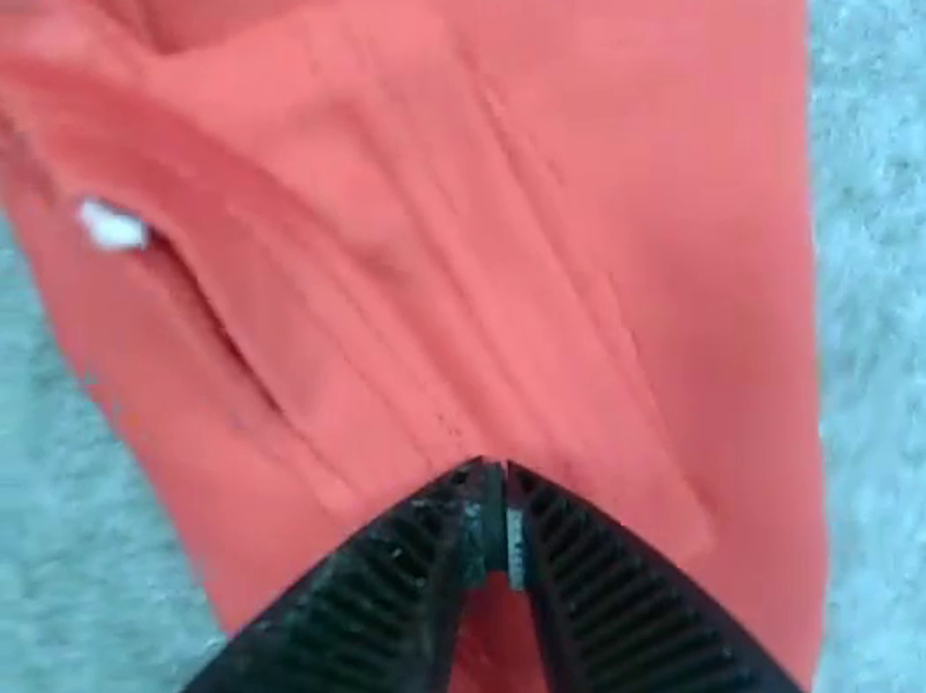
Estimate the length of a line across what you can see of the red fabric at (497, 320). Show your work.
Actual span ≈ 12.2 cm
Edges: (52, 320), (812, 320)
Apparent span = 812 − 52 = 760 px
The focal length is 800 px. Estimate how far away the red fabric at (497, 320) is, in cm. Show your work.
Depth = focal length × actual span / apparent span = 800 × 12.2 / 760 = 12.8 cm
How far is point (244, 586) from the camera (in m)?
0.134
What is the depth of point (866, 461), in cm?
18.3
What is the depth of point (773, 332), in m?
0.146
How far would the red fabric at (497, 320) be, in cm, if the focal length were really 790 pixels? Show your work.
Depth = focal length × actual span / apparent span = 790 × 12.2 / 760 = 12.7 cm
